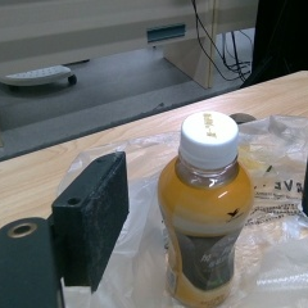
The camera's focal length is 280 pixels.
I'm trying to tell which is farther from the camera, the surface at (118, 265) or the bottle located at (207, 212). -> the surface at (118, 265)
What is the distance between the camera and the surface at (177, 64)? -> 1957mm
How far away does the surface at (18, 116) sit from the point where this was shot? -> 1623mm
